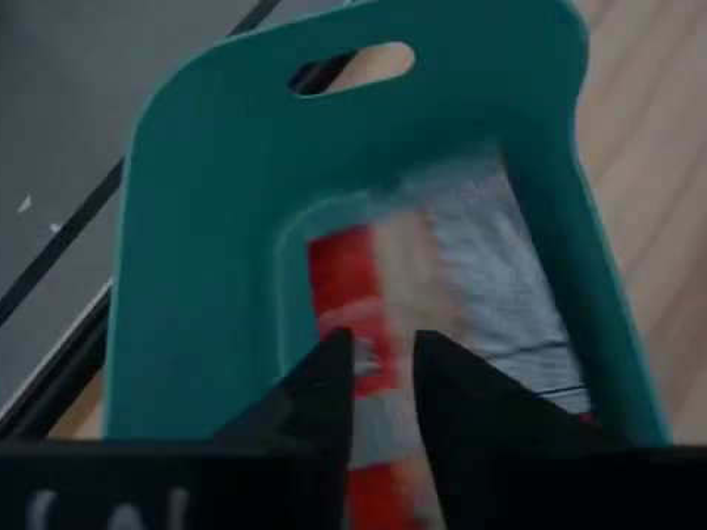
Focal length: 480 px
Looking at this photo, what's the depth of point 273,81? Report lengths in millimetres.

217

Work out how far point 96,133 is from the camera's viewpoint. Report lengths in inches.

58.1

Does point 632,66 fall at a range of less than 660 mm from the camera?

yes

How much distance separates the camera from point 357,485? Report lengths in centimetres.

20.6

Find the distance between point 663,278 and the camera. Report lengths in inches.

9.3

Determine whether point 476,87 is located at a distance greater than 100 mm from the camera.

yes

